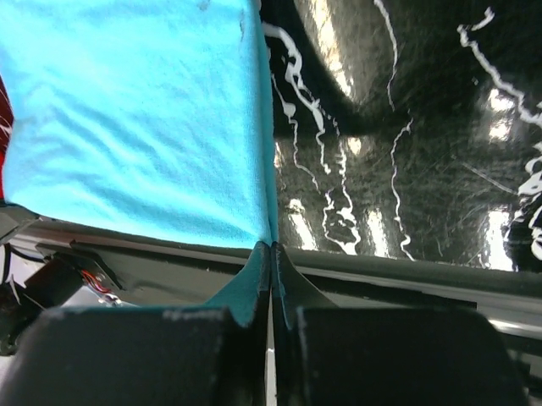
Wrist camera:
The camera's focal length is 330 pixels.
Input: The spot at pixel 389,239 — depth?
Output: around 0.192 m
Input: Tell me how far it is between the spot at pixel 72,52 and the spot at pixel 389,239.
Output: around 0.216 m
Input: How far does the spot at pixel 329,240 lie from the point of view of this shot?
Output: around 0.217 m
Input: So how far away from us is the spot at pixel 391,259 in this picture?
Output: around 0.206 m
